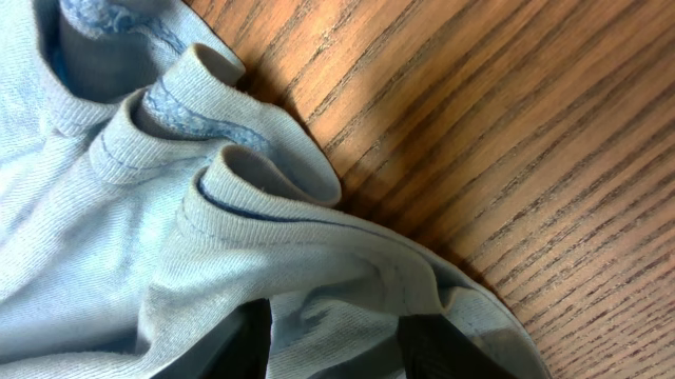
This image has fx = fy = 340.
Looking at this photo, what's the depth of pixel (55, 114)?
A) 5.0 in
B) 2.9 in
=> B
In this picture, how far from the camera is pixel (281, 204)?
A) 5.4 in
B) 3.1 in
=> B
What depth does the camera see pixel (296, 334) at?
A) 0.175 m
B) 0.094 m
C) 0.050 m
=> B
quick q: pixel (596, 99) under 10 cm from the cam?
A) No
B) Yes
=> B
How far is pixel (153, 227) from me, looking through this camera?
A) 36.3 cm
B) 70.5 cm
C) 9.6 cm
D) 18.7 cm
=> C
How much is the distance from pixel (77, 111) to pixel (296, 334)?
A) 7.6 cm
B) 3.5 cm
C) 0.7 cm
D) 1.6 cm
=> A
